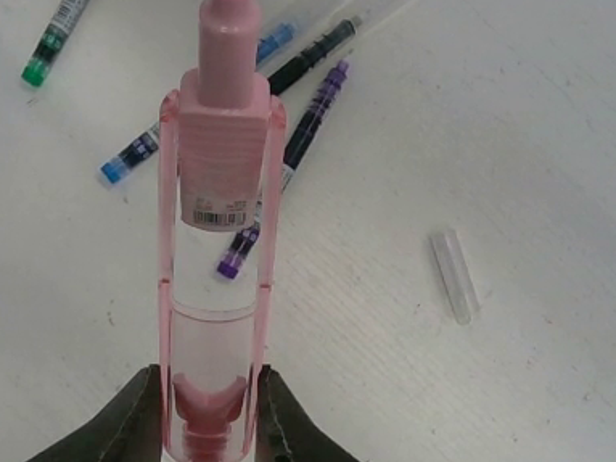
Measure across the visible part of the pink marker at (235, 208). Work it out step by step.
Physical size: about 2.5 cm
Opposite edges: (160, 206), (277, 210)
Size in pixels = sqrt((277 - 160)^2 + (210 - 206)^2) = 117 px
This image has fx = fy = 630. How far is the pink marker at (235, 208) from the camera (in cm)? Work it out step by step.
Distance from the camera = focal length * physical size / size in pixels = 630 * 2.5 / 117 = 13.5 cm
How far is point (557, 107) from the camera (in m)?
0.297
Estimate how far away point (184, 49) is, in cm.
30.3
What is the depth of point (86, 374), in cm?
29.8
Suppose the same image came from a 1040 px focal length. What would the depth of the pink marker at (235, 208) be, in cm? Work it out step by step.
Distance from the camera = focal length * physical size / size in pixels = 1040 * 2.5 / 117 = 22.2 cm
